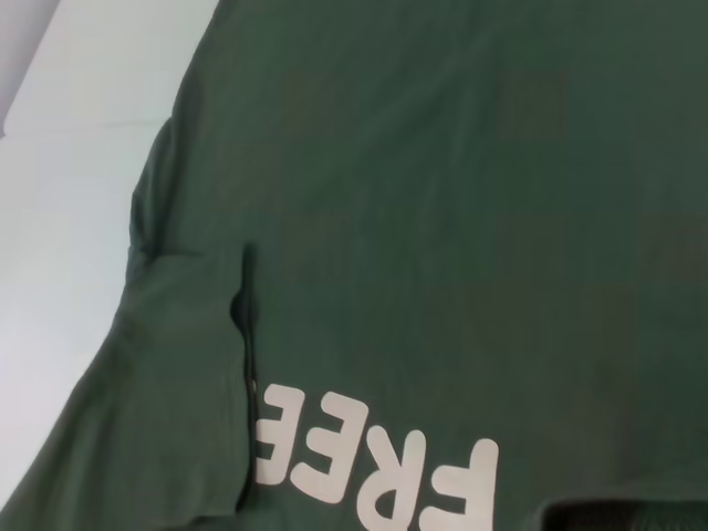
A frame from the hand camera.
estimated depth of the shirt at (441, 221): 36.8cm
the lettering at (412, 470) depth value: 32.0cm
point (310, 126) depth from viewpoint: 45.8cm
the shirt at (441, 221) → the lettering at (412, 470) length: 13.2cm
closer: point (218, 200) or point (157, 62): point (218, 200)
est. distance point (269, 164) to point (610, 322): 26.0cm
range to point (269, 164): 46.6cm
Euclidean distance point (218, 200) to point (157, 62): 20.5cm
